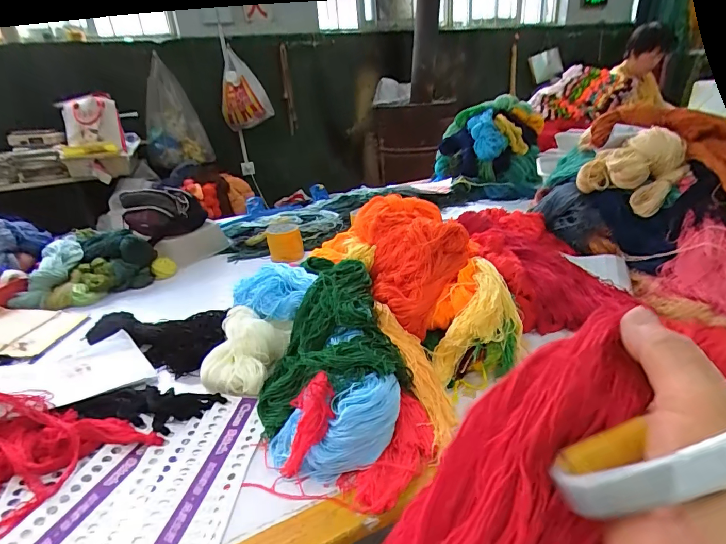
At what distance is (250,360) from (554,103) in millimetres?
1653

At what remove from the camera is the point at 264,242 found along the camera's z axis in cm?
108.5

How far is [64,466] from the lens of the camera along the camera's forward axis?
0.486 meters

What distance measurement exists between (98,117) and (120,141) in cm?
14.4

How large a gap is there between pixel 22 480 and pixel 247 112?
2.402m

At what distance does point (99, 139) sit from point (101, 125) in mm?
70

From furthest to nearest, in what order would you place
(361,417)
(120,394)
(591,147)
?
(591,147), (120,394), (361,417)

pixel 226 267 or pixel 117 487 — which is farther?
pixel 226 267

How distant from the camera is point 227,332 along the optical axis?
2.115 ft

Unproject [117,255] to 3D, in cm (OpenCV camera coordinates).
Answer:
(-58.7, -4.0, 97.8)

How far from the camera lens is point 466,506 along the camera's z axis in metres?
0.171

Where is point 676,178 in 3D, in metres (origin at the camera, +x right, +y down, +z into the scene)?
(0.551, -0.164, 0.718)

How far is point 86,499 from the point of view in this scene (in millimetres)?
444

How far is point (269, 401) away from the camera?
525 mm

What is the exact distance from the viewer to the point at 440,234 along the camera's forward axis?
640 mm

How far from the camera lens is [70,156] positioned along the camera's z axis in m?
2.119

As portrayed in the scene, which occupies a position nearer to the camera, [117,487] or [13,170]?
[117,487]

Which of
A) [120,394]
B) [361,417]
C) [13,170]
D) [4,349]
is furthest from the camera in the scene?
[13,170]

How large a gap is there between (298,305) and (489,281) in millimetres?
291

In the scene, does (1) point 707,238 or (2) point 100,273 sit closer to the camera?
(1) point 707,238

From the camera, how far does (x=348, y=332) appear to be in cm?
53.6

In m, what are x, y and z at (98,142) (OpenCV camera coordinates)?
(-1.381, -0.675, 2.139)

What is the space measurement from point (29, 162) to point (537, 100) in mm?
2550
